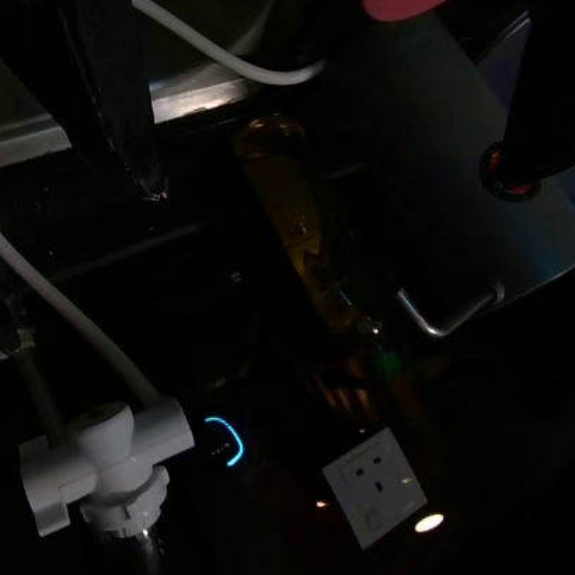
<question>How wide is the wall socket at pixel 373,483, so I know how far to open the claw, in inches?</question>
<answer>2.9</answer>
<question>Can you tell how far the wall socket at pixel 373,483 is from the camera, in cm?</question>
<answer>52.0</answer>
